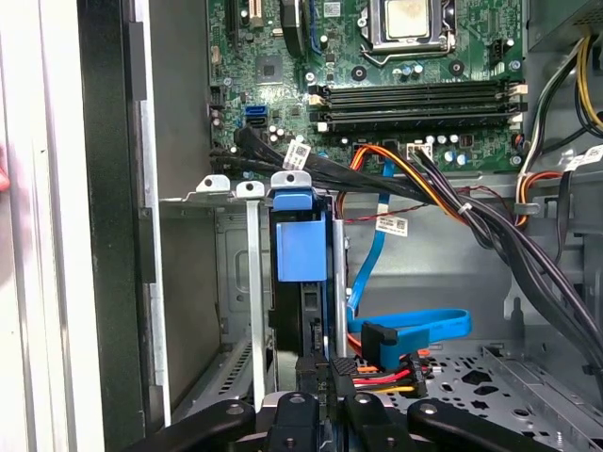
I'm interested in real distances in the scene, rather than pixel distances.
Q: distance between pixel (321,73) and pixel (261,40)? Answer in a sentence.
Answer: My estimate is 2.2 in.
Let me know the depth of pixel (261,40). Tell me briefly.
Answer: Looks like 11.8 in.
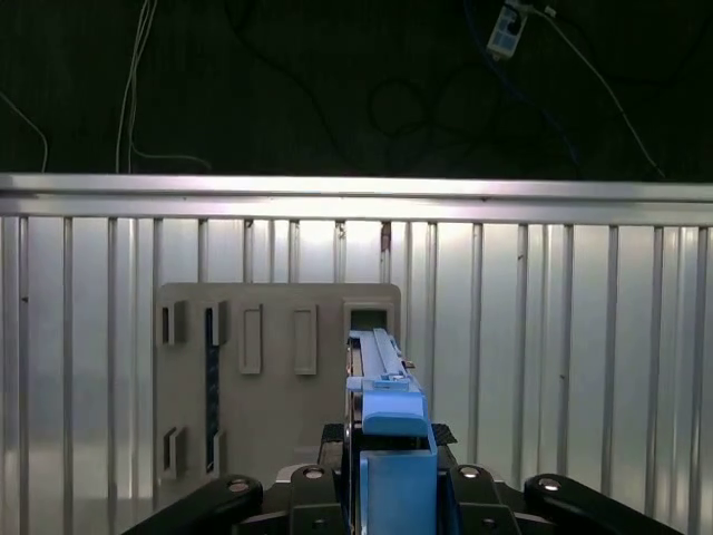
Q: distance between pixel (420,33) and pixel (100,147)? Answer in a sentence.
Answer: My estimate is 36.9 in.
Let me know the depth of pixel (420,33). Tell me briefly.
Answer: Looks like 47.2 in.
